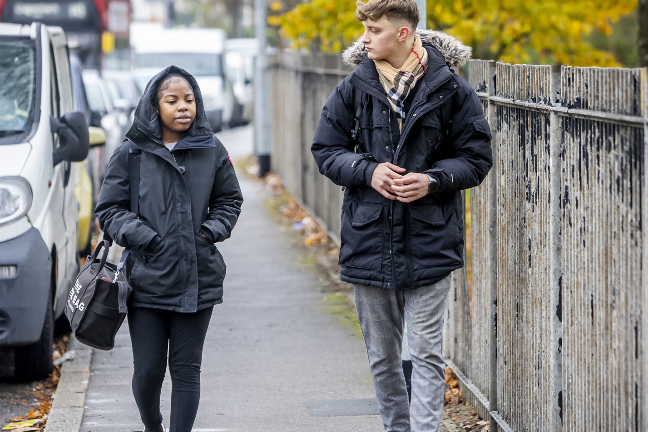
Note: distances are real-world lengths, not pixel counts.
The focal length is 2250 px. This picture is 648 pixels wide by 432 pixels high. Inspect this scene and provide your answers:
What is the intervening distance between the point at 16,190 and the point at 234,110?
197ft

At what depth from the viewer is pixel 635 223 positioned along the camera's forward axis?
6.97 meters

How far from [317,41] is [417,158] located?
27.6 m

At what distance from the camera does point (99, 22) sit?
57715 millimetres

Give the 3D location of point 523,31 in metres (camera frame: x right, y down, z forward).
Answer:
(2.13, -1.97, 24.09)

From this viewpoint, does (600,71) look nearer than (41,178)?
Yes

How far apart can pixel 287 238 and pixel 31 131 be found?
1167cm

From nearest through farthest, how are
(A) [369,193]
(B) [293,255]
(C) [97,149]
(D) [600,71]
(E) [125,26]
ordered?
(D) [600,71] < (A) [369,193] < (B) [293,255] < (C) [97,149] < (E) [125,26]

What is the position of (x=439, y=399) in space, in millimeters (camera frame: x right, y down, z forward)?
(473, 753, 9227)

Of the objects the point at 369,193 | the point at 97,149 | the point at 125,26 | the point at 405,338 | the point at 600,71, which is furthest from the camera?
the point at 125,26

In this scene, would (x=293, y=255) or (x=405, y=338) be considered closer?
(x=405, y=338)

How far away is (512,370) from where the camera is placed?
33.2 feet

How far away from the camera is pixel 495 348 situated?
10747mm

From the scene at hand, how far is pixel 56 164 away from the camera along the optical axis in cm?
1430

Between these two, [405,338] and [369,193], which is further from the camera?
[405,338]

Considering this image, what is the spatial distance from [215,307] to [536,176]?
9.00 m

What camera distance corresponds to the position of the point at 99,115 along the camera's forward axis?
24002mm

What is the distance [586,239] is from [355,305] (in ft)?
5.40

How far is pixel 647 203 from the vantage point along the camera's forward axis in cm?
668

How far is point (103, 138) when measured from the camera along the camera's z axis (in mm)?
18775

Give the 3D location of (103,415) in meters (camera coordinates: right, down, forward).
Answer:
(-1.17, 1.06, 11.93)

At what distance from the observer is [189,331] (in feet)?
30.4

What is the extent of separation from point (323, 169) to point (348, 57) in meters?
0.60
